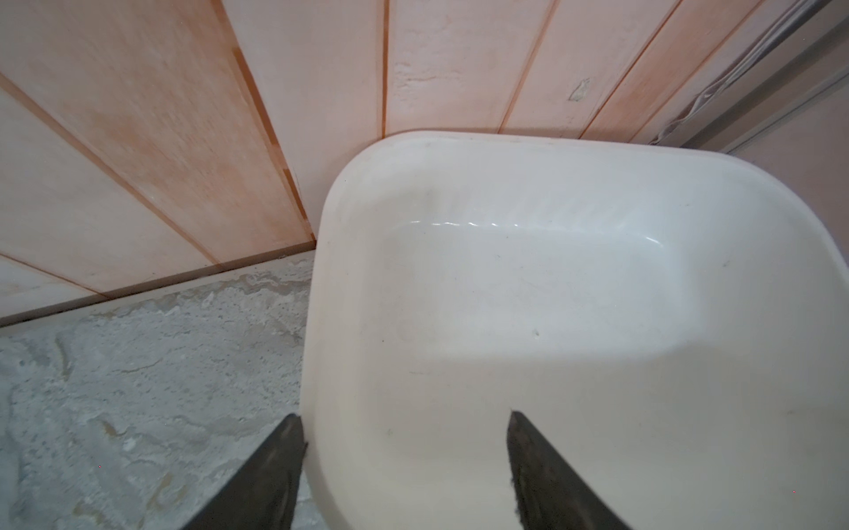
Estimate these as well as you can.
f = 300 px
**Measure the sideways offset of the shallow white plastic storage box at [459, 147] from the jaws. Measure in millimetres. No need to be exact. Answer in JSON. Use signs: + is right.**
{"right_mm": 25}

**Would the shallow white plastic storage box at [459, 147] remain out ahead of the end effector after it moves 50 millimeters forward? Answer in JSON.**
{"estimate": true}

